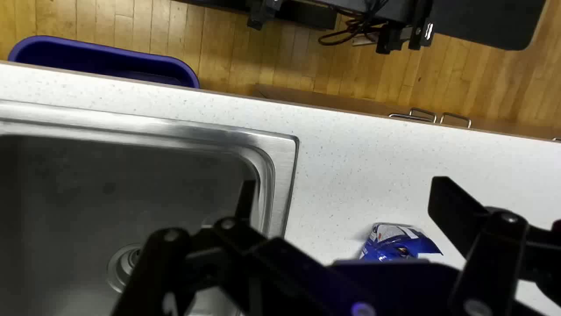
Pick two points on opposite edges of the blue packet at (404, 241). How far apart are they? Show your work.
Actual size: about 10.2 cm
Edge pixels: (366, 241), (432, 241)
Apparent size = 432 - 366 = 66 px
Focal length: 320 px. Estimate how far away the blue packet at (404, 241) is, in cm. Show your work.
Distance = focal length * actual size / apparent size = 320 * 10.2 / 66 = 49.5 cm
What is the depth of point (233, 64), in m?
1.26
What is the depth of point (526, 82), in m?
1.65
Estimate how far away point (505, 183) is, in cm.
58.3
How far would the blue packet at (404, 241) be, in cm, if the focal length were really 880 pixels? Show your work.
Distance = focal length * actual size / apparent size = 880 * 10.2 / 66 = 136.0 cm
